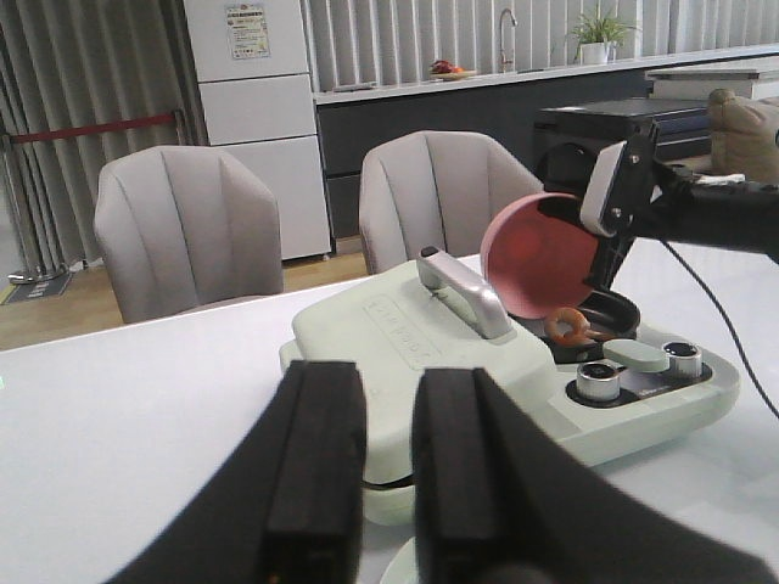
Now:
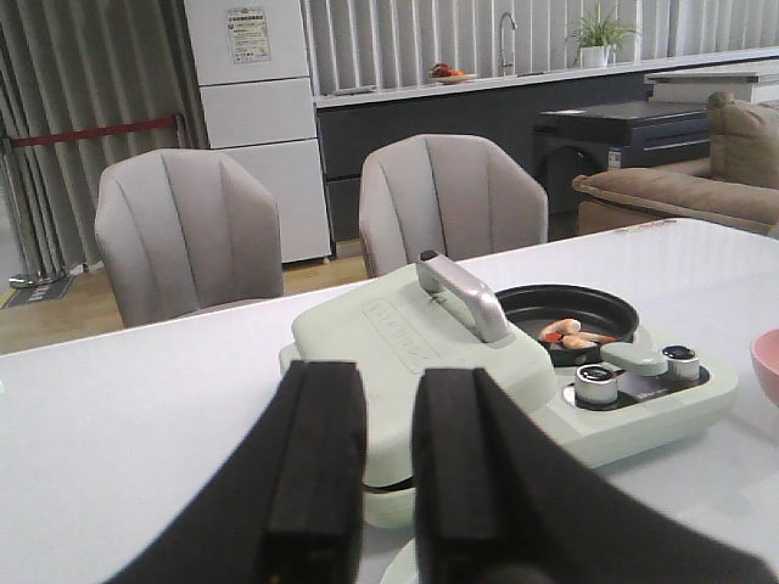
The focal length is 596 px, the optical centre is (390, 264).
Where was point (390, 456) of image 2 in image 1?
[390, 454]
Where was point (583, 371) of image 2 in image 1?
[585, 368]
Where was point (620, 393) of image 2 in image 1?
[622, 390]
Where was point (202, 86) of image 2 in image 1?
[202, 83]
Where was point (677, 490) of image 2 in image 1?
[678, 487]
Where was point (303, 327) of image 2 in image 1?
[303, 324]
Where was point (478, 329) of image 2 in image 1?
[480, 325]
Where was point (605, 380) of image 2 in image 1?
[607, 377]
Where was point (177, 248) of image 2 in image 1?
[176, 245]
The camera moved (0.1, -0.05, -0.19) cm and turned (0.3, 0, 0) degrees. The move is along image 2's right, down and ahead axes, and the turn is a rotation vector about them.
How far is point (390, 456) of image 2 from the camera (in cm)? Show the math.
In image 1: (390, 454)
Lens distortion: small
With the camera's turn undone = (390, 454) rotated by (-0.3, 0, 0) degrees = (390, 457)
Shift in y = 457 - 456 = 1 px, too small to triangulate
Estimated depth ≈ 40.2 cm
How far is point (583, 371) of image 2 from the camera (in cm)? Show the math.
In image 1: (585, 368)
Lens distortion: small
With the camera's turn undone = (585, 368) rotated by (-0.3, 0, 0) degrees = (585, 371)
Shift in x = 585 - 583 = 2 px, too small to triangulate
Estimated depth ≈ 50.2 cm
